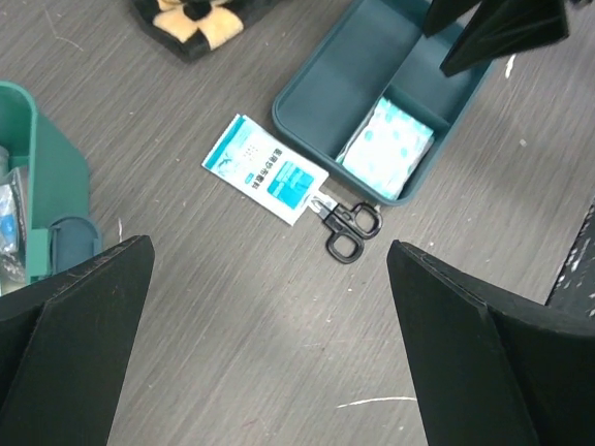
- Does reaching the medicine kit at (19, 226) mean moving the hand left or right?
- Aligning the TCP with the medicine kit at (19, 226) requires a shift to the left.
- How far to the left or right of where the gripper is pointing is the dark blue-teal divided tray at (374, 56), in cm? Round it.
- Relative to the jaws, the side-to-side position of the dark blue-teal divided tray at (374, 56) is 11 cm right.
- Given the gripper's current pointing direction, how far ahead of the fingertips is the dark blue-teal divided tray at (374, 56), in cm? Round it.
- The remaining forward travel before the fingers are even with the dark blue-teal divided tray at (374, 56) is 31 cm.
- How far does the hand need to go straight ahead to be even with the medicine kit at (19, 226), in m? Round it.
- Along the gripper's pointing direction, the medicine kit at (19, 226) lies ahead of the fingertips by 0.09 m.
